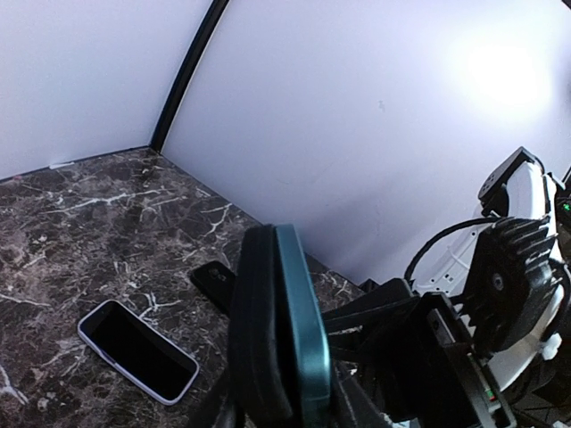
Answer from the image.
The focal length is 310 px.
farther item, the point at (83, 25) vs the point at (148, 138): The point at (148, 138)
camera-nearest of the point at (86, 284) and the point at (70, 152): The point at (86, 284)
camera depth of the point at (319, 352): 64 mm
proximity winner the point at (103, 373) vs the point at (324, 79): The point at (103, 373)
